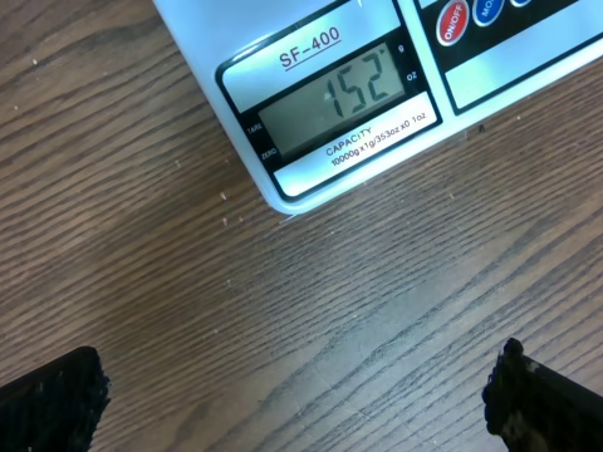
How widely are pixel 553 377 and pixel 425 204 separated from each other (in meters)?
0.107

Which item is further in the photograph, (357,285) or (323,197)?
(357,285)

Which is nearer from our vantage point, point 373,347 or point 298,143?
point 298,143

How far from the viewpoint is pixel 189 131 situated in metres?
0.165

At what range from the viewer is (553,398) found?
0.075m

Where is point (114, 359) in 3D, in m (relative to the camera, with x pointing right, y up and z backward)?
(-0.085, -0.061, -0.186)

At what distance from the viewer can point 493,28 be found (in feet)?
0.479

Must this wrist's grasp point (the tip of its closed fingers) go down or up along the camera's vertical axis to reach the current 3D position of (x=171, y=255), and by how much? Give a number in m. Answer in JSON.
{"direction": "up", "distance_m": 0.021}

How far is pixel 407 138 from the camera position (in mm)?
155

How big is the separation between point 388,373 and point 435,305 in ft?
0.131

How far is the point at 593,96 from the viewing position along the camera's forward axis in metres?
0.171

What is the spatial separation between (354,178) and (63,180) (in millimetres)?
118

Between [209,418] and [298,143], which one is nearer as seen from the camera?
[298,143]

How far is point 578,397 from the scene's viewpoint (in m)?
0.070

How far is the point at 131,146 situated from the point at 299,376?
0.127 meters

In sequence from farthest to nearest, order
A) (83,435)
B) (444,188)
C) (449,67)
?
1. (444,188)
2. (449,67)
3. (83,435)

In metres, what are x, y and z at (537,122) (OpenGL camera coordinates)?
(0.101, 0.044, -0.172)

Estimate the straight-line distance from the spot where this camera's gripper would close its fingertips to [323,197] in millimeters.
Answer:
79

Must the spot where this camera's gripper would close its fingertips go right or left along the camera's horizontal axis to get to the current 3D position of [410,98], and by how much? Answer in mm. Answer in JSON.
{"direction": "right", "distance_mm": 40}

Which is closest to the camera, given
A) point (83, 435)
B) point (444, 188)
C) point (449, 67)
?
point (83, 435)

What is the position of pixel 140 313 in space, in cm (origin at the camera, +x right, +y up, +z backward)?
(-7.2, -3.9, -18.1)

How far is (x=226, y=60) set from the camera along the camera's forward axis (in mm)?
141

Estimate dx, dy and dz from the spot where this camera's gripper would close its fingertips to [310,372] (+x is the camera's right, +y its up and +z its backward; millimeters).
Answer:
(4, -35, -98)

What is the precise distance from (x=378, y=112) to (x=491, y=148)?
5.8cm

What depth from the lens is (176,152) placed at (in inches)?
6.57

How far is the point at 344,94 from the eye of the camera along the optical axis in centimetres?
14.8

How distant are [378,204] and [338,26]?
0.072 metres
